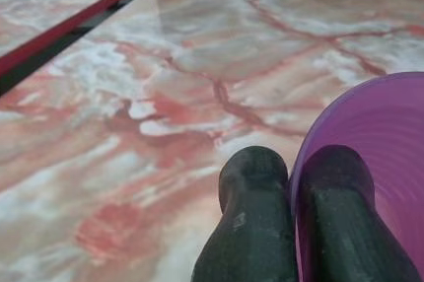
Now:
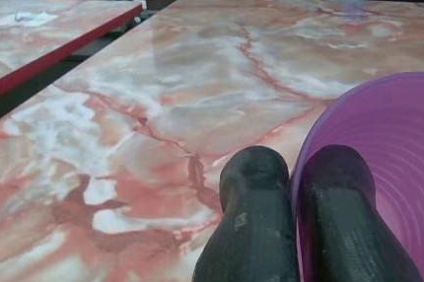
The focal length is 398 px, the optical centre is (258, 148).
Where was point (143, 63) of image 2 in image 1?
[161, 17]
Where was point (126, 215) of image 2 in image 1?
[167, 123]
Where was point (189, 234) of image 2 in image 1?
[220, 133]
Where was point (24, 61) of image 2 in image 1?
[50, 24]
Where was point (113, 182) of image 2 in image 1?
[152, 103]
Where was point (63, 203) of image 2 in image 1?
[113, 118]
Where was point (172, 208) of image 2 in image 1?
[203, 117]
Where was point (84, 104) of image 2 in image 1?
[114, 50]
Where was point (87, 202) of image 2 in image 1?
[132, 117]
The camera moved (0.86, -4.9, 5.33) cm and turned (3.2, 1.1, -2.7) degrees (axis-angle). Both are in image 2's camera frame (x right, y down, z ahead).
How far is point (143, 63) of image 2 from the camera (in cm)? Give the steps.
In image 1: (161, 17)
Lens distortion: small
Without the rotation = (161, 17) rotated by (-3.2, -1.1, 2.7) degrees = (160, 36)
Parallax in y = 36 - 63 = -27 px
Pixels from centre = 36 - 148 = -112 px
Depth = (focal length * move down - pixels from centre * move ahead) / parallax = (398 * (-4.9) - (-112) * 5.33) / (-27) = (-1950.2 - (-596.96)) / (-27) = -1353.24 / (-27) = 50.1 cm
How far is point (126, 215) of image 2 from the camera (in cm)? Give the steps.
In image 1: (167, 123)
Lens distortion: small
Without the rotation = (167, 123) rotated by (-3.2, -1.1, 2.7) degrees = (160, 141)
Parallax in y = 141 - 215 = -74 px
Pixels from centre = 141 - 148 = -7 px
Depth = (focal length * move down - pixels from centre * move ahead) / parallax = (398 * (-4.9) - (-7) * 5.33) / (-74) = (-1950.2 - (-37.31)) / (-74) = -1912.89 / (-74) = 25.8 cm
